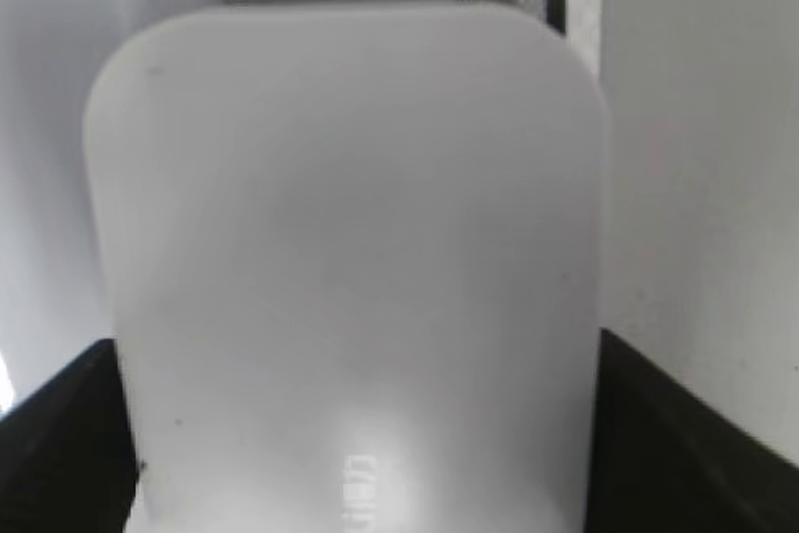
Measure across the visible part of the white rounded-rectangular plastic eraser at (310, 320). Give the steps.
Real size ≈ 6.0 cm
Edges: (115, 320), (597, 320)
Size in the image = 597 - 115 = 482 px
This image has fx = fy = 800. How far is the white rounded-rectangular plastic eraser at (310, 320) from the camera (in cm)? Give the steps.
Depth = focal length · real size / size in the image = 800 · 6.0 / 482 = 10.0 cm
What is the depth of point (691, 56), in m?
0.136
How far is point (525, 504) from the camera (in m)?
0.109
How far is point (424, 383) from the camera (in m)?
0.102
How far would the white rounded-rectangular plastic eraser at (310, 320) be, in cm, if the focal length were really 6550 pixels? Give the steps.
Depth = focal length · real size / size in the image = 6550 · 6.0 / 482 = 81.5 cm
